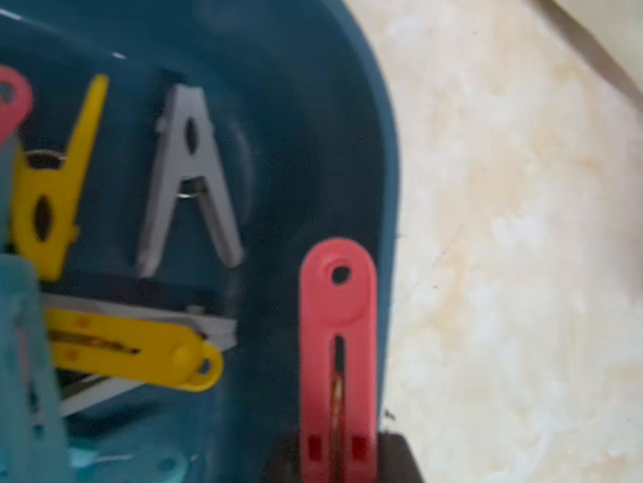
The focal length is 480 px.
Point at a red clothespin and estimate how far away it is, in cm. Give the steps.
Position in the image: (335, 438)
Edge pixels: (301, 421), (377, 421)
Span in the image = 377 − 301 = 76 px
Real span ≈ 1.3 cm
Distance = focal length × real span / span in the image = 480 × 1.3 / 76 = 8.2 cm
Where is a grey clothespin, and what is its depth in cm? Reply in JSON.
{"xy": [187, 153], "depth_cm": 14.8}
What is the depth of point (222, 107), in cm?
16.2
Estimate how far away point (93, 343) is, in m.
0.12
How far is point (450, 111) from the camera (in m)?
0.24
